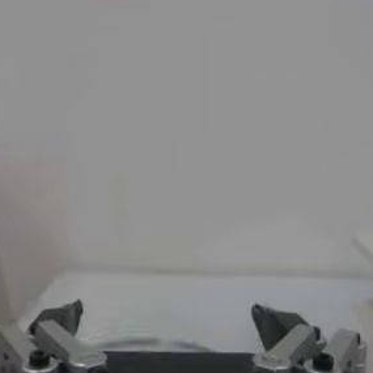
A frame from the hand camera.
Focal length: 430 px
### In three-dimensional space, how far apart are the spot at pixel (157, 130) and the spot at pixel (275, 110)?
~171 millimetres

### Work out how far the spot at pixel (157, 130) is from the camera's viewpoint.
Approximately 647 millimetres.

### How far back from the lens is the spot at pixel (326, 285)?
That's 633 millimetres.

